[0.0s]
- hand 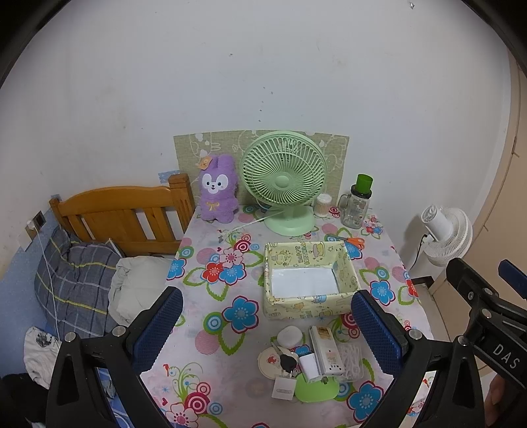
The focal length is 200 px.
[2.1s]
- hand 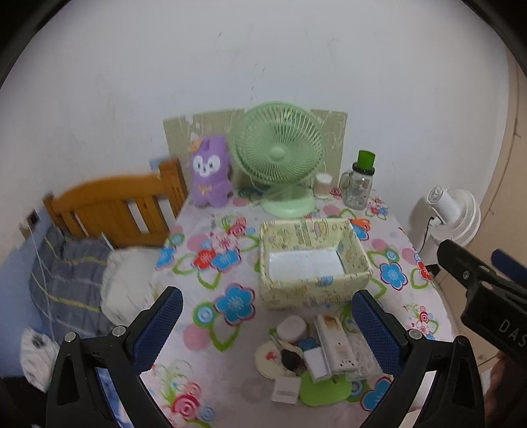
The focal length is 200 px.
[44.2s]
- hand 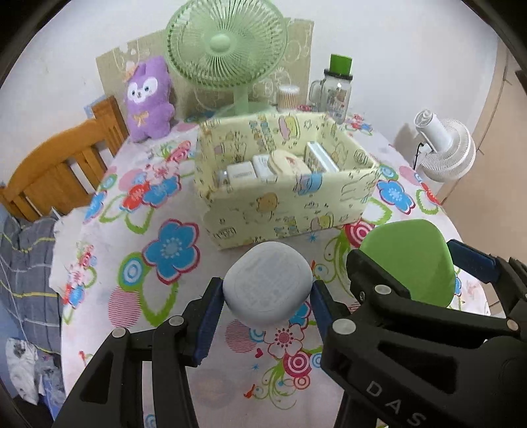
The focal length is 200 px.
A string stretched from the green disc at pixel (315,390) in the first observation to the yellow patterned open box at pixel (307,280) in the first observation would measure 27 cm.
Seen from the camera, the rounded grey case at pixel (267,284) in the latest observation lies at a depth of 10 cm.
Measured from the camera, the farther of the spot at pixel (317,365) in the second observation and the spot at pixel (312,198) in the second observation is the spot at pixel (312,198) in the second observation.
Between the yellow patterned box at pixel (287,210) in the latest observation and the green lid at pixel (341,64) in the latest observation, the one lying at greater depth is the green lid.
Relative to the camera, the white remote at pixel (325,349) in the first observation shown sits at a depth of 33 cm.
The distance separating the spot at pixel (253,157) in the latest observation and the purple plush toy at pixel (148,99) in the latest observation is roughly 32 cm.
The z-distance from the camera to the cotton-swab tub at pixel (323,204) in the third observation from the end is 67 cm.
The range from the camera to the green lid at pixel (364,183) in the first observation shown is 56 cm.
